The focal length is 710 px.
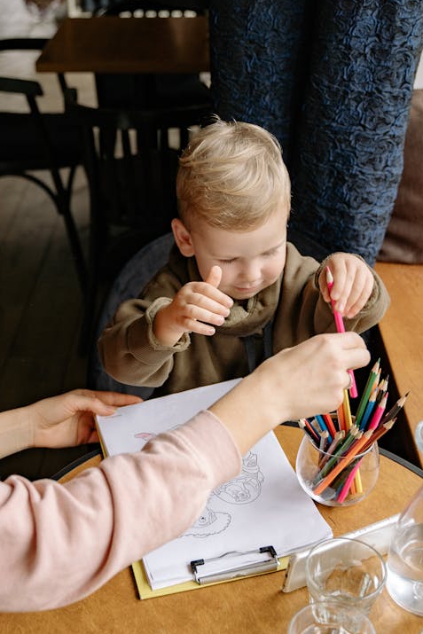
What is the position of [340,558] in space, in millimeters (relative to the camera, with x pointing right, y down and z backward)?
(154, 288, -845)

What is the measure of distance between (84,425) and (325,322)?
0.47 m

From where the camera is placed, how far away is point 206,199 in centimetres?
113

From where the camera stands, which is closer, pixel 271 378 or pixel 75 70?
pixel 271 378

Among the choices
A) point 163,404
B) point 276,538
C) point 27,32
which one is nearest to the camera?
point 276,538

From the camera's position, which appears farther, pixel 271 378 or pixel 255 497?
pixel 255 497

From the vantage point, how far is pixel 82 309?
2.87 metres

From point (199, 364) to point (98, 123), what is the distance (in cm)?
111

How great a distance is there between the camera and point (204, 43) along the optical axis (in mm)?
2665

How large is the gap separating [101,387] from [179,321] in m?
0.39

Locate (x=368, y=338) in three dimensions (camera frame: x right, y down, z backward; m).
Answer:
(0.37, 0.05, -1.65)

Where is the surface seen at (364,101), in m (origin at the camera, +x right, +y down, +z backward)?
(0.32, -0.45, -1.49)

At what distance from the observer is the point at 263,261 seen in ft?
3.85

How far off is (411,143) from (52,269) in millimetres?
1831

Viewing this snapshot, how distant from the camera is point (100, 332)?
1.34 meters

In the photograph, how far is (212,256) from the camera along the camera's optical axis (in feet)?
3.87

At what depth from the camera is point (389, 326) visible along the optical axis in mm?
1603

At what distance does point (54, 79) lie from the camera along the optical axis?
16.7 ft

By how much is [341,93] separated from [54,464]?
4.41ft

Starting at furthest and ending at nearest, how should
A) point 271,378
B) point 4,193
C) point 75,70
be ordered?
point 4,193 → point 75,70 → point 271,378

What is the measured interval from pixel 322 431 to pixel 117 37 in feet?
7.32

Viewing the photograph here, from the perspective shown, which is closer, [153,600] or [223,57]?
[153,600]

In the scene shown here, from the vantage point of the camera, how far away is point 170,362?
50.3 inches
